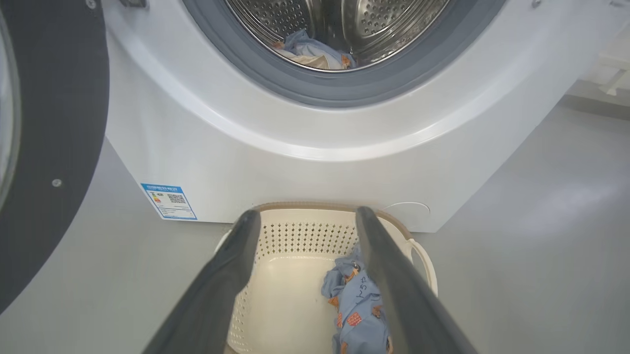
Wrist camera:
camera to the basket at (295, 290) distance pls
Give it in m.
0.454 meters

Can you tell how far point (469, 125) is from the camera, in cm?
31.6 centimeters

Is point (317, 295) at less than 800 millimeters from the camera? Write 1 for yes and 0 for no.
1

